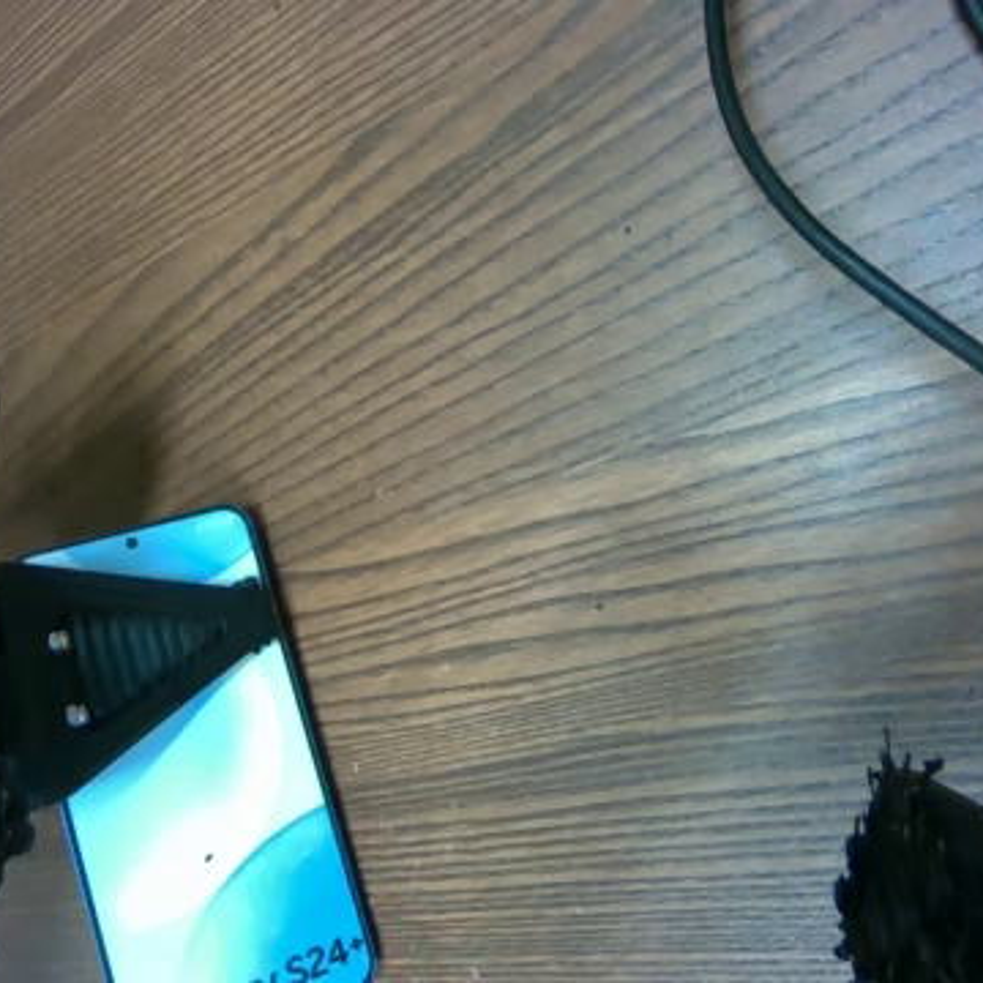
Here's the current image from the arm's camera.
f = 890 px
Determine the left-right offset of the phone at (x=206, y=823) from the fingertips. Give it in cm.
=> left by 7.3
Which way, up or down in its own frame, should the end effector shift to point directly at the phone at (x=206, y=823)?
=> down
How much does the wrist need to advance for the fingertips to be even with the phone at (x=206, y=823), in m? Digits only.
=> 0.135
